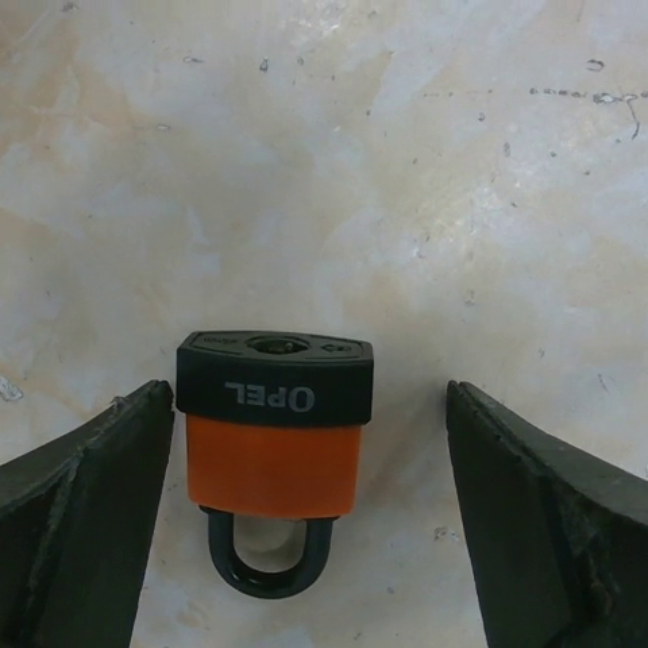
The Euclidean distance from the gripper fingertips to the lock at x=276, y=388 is 0.022 m.
